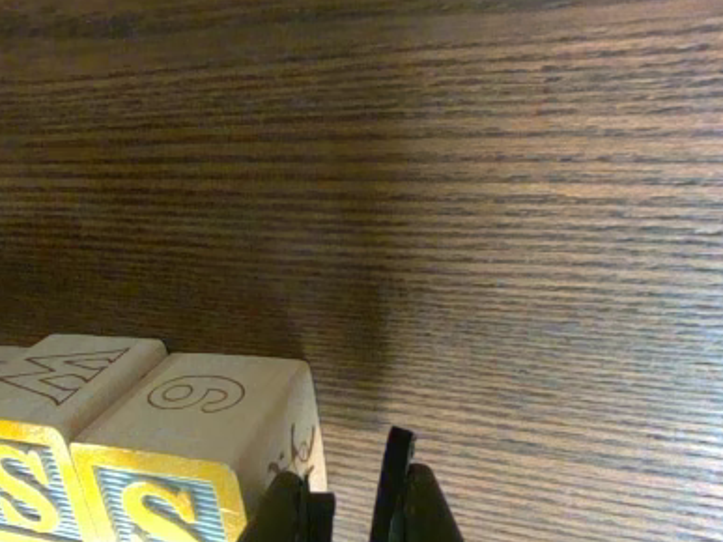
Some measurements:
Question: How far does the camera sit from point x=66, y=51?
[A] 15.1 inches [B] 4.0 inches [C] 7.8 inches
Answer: [B] 4.0 inches

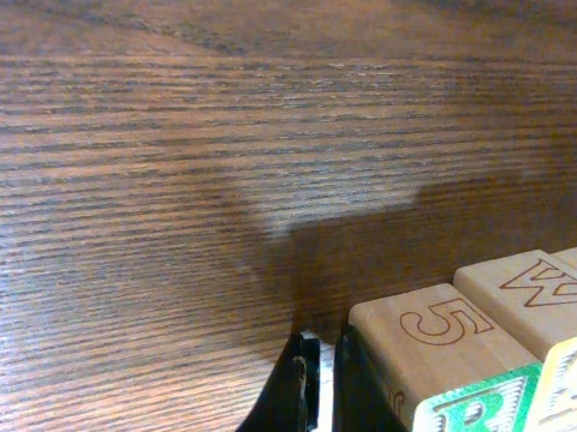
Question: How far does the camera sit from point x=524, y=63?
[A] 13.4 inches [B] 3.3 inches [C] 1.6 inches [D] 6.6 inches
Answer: [B] 3.3 inches

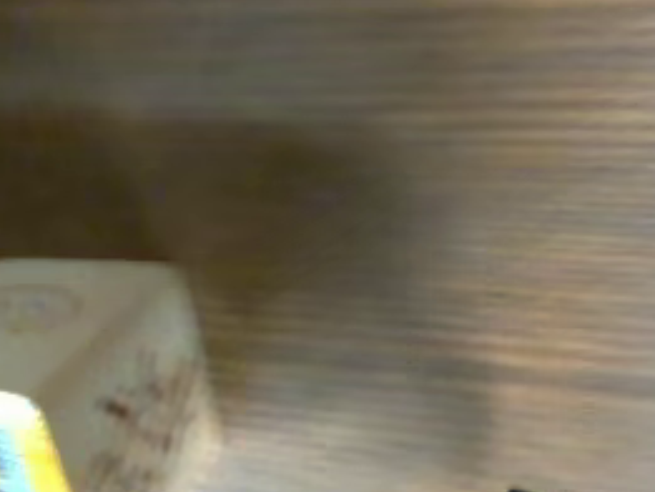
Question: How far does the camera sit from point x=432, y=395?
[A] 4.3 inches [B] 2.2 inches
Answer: [A] 4.3 inches

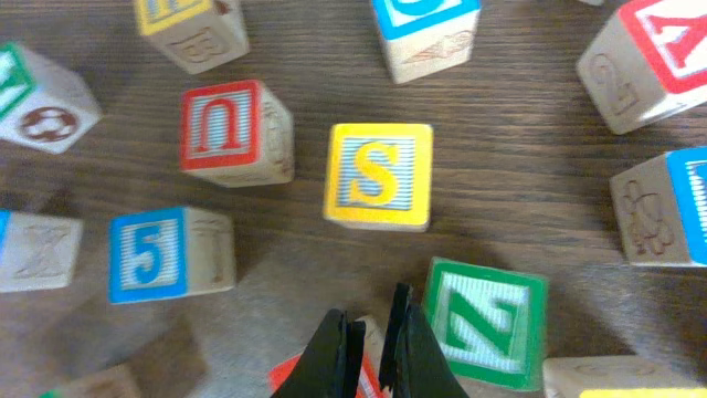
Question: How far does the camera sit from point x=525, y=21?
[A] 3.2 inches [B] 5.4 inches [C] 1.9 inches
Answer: [B] 5.4 inches

